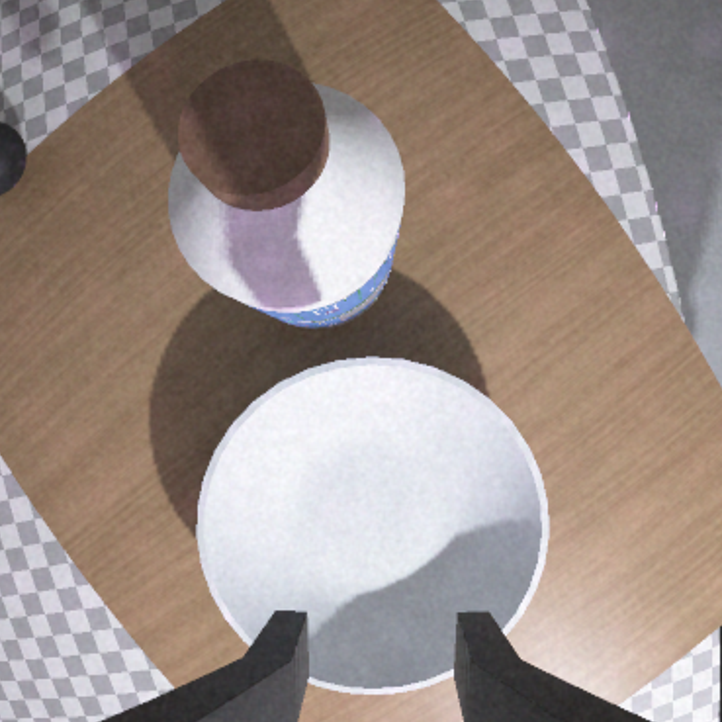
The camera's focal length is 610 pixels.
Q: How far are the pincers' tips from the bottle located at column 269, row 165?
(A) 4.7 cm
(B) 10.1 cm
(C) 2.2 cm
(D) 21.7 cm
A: (B) 10.1 cm
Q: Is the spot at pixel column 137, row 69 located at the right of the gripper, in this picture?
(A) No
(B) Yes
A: (A) No
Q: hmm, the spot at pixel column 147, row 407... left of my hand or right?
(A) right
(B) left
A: (B) left
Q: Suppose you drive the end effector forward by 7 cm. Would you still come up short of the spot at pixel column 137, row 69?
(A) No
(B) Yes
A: (B) Yes
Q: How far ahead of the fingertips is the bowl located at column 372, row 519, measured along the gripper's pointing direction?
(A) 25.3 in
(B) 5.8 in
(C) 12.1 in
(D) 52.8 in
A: (B) 5.8 in
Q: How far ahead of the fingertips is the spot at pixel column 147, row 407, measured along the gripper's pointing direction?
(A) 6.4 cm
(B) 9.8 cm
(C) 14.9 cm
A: (C) 14.9 cm
